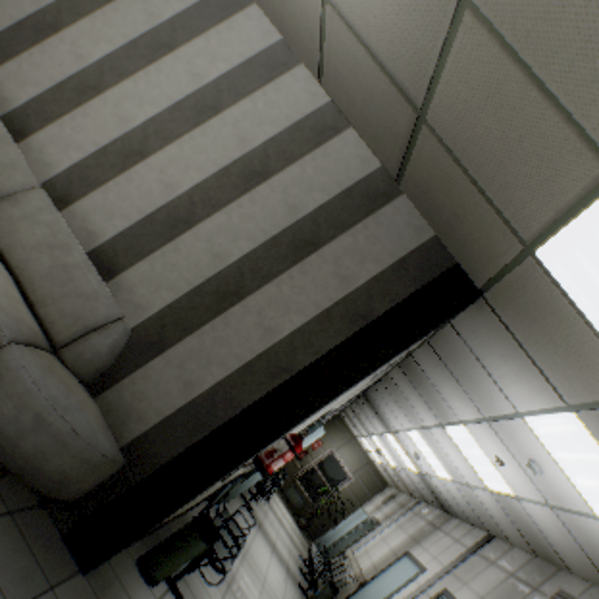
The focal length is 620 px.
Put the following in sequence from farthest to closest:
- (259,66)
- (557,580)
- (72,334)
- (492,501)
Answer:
1. (492,501)
2. (557,580)
3. (259,66)
4. (72,334)

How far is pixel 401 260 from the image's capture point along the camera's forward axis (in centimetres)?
449

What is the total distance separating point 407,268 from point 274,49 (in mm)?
2061

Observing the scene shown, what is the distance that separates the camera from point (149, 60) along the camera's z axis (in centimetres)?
488

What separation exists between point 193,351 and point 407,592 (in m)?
7.42

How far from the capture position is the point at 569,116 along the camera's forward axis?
2557 mm

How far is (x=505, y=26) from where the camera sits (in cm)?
255

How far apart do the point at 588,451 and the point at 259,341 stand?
248cm

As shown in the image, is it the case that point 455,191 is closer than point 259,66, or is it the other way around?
point 455,191

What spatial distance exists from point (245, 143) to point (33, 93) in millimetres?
1719

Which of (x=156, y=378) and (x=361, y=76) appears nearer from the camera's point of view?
(x=361, y=76)

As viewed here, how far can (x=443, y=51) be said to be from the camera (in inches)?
121

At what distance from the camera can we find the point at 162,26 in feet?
16.2

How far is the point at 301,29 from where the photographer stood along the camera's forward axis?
4459mm

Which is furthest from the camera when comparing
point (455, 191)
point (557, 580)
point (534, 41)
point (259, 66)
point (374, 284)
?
point (557, 580)

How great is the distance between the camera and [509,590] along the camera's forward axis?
7.49 m

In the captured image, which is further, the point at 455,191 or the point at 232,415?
the point at 232,415

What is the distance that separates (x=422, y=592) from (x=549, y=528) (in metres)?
3.62

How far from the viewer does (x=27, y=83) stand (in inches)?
190

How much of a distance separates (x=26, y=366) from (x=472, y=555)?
26.5ft

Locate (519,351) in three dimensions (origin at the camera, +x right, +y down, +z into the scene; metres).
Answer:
(1.58, 0.37, 4.43)

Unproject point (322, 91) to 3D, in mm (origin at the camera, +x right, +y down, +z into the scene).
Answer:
(182, -1625, 4806)

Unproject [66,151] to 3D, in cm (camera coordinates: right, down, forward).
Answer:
(-178, -113, 470)
